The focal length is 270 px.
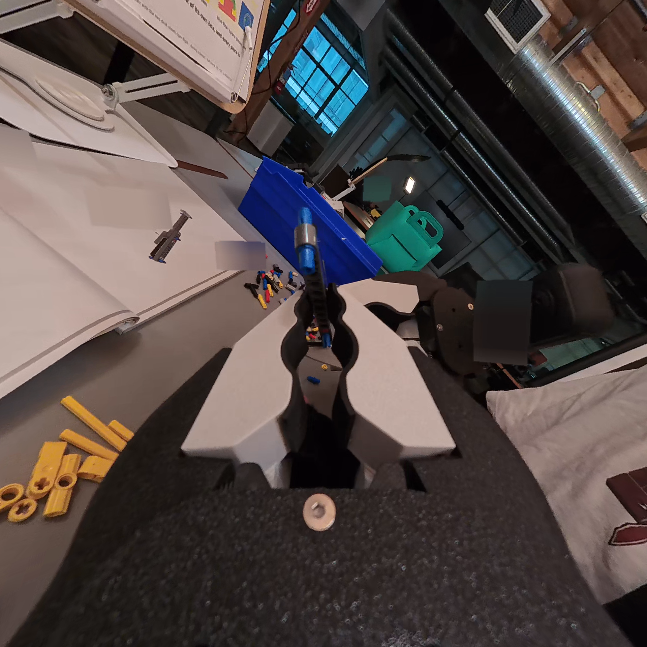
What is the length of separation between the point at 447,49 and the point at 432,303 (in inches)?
224.05

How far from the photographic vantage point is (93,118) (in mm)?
336

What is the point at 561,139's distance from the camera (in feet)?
9.495

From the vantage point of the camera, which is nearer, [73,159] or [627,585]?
[627,585]

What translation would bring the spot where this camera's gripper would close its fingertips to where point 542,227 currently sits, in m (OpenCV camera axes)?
(3.818, -1.661, 4.590)

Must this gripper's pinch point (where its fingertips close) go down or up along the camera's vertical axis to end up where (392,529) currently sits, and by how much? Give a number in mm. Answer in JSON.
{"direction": "down", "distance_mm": 51}

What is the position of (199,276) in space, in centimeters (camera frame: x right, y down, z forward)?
(-13.2, -5.0, 29.0)

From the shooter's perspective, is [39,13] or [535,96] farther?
[535,96]

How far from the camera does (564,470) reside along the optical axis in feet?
0.902

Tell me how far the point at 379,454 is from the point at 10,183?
0.313 m

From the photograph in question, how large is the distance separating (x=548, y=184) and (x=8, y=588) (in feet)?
18.940

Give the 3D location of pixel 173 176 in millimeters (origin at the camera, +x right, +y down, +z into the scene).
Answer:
(-219, -215, 397)

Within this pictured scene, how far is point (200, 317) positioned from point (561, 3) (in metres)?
4.846

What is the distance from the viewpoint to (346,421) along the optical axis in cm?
7.2

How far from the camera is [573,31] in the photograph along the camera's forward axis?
252.6cm

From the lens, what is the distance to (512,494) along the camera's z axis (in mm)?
56

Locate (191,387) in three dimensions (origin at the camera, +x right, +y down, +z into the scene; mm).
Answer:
(-39, 19, 80)

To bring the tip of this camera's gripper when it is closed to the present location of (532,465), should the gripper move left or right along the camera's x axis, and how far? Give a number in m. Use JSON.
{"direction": "right", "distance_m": 0.231}

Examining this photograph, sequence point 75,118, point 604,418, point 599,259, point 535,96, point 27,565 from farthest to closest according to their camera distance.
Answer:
point 599,259, point 535,96, point 75,118, point 604,418, point 27,565

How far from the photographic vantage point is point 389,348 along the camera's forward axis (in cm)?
9.5

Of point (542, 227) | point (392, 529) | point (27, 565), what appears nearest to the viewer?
point (392, 529)

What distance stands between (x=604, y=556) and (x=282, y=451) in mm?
304

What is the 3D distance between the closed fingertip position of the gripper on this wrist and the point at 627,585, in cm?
29.4

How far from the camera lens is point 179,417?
71mm

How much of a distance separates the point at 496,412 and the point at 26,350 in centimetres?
47.9

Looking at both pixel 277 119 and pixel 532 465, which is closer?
pixel 532 465

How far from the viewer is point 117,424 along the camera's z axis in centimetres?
15.3
